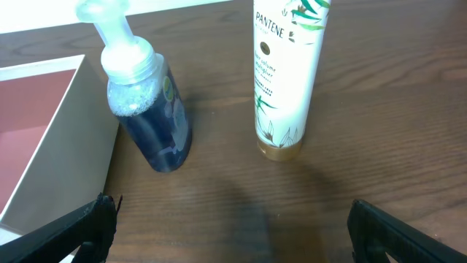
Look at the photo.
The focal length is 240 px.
Q: One statement says the foam pump bottle seen at (143, 95) is right of the image centre; another says it is left. Which should be accepted, the first or the second?
A: The second.
Q: In a horizontally flipped copy of this photo, is the white Pantene tube to the right or left of the foam pump bottle seen at (143, 95)?
A: Left.
